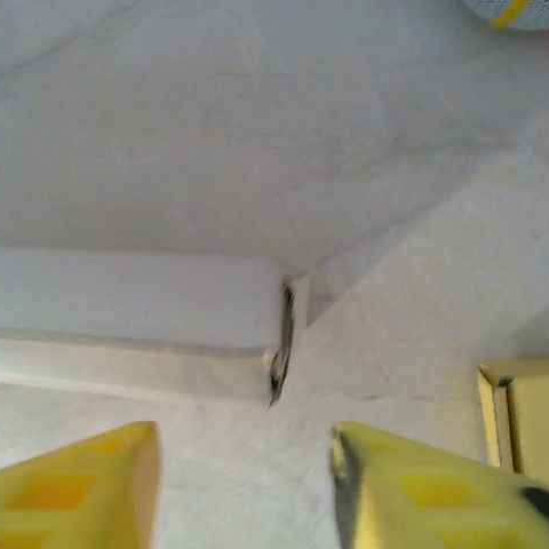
[request] From fingertips to the box seen at (546, 405), what's the distance? Round it. Spell it out.
[reply] fifteen centimetres
